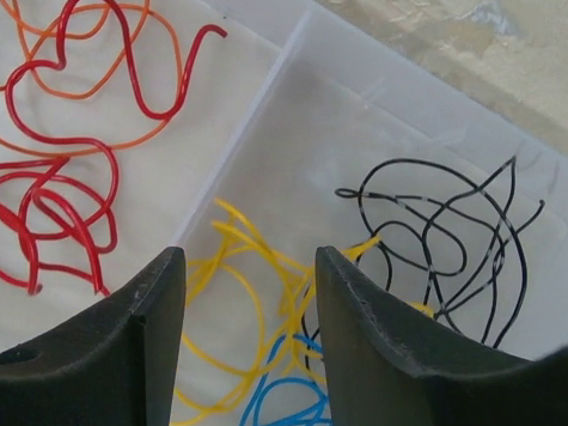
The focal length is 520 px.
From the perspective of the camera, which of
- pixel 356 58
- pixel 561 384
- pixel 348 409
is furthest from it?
pixel 356 58

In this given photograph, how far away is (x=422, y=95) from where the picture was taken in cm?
18.2

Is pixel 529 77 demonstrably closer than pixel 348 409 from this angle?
No

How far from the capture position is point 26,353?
73 mm

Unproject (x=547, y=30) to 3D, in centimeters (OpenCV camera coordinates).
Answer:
(11.4, -8.0, 23.0)

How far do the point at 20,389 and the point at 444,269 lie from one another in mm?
196

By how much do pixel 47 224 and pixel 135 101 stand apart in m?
0.061

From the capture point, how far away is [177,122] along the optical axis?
207 millimetres

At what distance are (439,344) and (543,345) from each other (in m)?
0.179

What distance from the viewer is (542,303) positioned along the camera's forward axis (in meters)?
0.228

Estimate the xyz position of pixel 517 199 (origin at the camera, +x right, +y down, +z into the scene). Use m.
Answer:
(0.095, -0.006, 0.217)

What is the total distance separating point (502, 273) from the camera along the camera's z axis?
22.0 cm

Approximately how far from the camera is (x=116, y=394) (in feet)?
0.224

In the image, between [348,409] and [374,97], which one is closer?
[348,409]

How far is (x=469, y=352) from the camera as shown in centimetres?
7.5

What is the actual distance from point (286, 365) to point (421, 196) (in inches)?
3.49

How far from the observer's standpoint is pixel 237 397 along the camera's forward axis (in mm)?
216

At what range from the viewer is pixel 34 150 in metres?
0.203

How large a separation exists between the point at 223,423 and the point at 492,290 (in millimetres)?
125

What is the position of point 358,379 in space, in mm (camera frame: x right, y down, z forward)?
(12, 26, 83)

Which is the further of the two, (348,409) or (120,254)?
(120,254)

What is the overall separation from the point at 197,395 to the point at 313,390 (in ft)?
0.158

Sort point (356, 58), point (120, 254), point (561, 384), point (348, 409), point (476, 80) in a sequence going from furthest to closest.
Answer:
point (476, 80)
point (120, 254)
point (356, 58)
point (348, 409)
point (561, 384)
